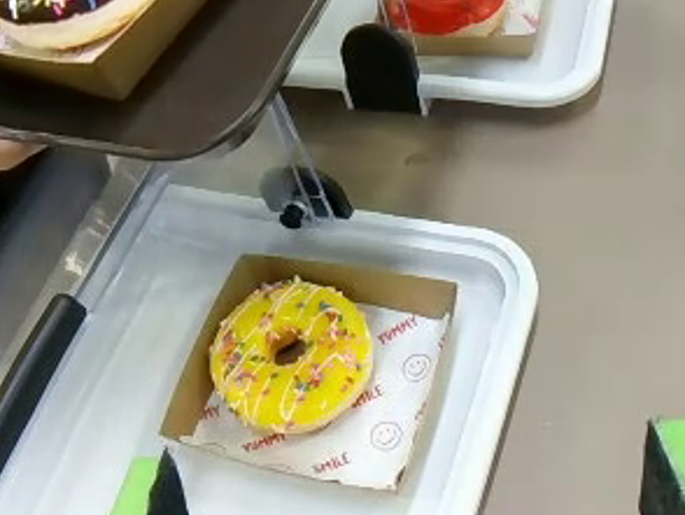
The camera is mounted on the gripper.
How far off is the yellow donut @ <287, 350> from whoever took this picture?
48.6 centimeters.

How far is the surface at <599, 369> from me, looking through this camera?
46.4 centimeters.

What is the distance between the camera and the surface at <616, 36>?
61.4 centimeters.

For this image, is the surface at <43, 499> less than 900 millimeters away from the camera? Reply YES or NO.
YES.

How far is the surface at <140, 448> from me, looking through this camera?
49.4 centimeters.

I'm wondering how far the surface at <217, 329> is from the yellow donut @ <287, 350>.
4.8 centimeters.

